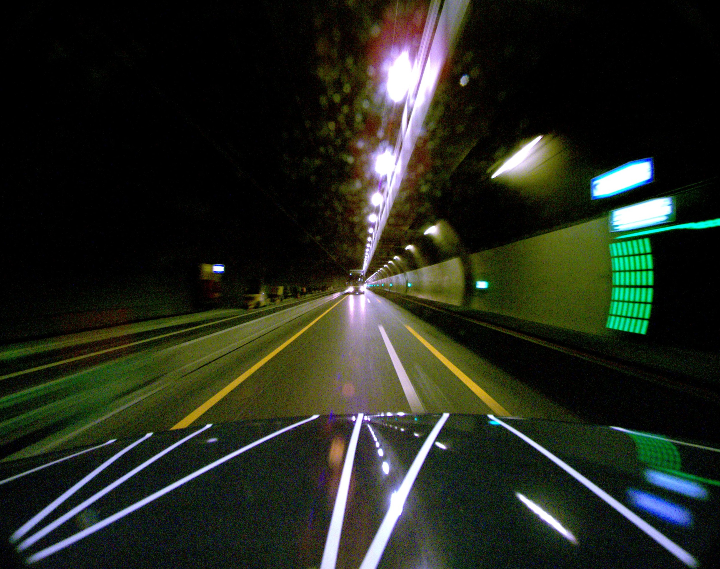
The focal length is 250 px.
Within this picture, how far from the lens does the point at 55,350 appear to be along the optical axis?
7.34 meters

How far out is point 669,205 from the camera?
4.83 metres

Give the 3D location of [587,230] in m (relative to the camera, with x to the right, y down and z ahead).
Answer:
(5.96, -1.49, 6.65)

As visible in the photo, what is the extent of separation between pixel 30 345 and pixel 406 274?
31012 millimetres

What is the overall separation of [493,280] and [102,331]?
16.4m

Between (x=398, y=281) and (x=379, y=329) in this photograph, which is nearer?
(x=379, y=329)

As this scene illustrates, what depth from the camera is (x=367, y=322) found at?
35.7 feet

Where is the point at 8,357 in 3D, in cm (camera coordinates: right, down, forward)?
(-902, 178, 646)

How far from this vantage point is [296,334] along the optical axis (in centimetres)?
868

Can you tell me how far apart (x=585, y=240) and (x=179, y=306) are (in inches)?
719

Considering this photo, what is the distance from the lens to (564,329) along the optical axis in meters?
7.51

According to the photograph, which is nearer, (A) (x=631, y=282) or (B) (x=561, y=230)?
(A) (x=631, y=282)

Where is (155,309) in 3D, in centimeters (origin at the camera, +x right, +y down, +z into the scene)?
(-1042, 114, 1278)

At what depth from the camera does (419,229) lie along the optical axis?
59.7ft

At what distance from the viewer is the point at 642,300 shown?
18.3 ft

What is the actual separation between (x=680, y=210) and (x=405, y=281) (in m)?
31.6

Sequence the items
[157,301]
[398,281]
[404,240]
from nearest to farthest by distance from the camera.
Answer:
[157,301] → [404,240] → [398,281]

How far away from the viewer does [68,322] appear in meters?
8.98

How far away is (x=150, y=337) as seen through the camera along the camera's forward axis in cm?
902

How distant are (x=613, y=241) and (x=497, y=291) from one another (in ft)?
18.7

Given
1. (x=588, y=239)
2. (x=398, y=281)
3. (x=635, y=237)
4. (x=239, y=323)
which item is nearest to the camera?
(x=635, y=237)

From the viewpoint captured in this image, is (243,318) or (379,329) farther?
(243,318)

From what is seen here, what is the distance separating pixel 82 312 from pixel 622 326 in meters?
17.0
